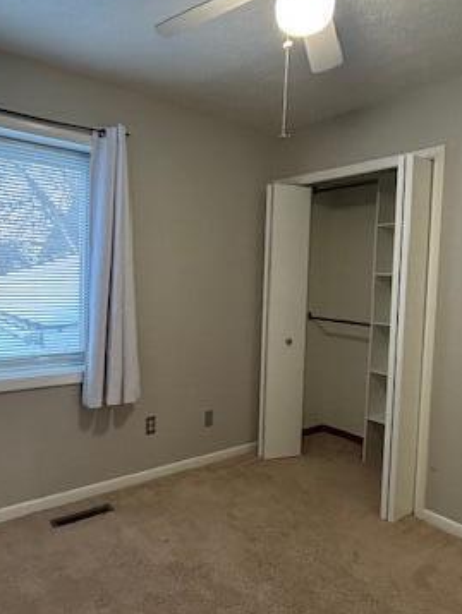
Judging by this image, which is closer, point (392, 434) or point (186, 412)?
point (392, 434)

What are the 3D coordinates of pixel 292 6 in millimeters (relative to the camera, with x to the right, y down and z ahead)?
(171, -858, 1399)

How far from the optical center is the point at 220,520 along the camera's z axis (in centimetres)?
270

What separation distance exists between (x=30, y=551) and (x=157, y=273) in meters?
1.69

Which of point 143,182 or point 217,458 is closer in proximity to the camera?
point 143,182

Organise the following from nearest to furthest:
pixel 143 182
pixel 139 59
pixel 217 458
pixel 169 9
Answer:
1. pixel 169 9
2. pixel 139 59
3. pixel 143 182
4. pixel 217 458

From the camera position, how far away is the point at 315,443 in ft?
13.2

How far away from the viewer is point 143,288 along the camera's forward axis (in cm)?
306

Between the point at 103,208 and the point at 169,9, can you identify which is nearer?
the point at 169,9

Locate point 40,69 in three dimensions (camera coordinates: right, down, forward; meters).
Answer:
(-1.03, -1.28, 2.56)

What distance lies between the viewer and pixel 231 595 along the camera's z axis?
2078 mm

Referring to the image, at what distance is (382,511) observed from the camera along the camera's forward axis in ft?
9.28

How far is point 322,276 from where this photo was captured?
428cm

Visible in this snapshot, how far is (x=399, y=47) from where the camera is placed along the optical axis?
2.36m

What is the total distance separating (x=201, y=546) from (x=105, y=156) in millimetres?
2135

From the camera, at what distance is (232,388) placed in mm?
3630

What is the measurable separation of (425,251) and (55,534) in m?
2.50

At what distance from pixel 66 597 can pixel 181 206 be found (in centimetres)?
225

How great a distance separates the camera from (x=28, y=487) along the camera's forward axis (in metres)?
2.67

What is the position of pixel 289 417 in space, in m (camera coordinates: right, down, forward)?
(0.42, 0.82, 3.66)

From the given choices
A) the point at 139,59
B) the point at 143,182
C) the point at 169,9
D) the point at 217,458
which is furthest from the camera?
the point at 217,458

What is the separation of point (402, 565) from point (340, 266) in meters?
2.37

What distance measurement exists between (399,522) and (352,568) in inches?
23.2
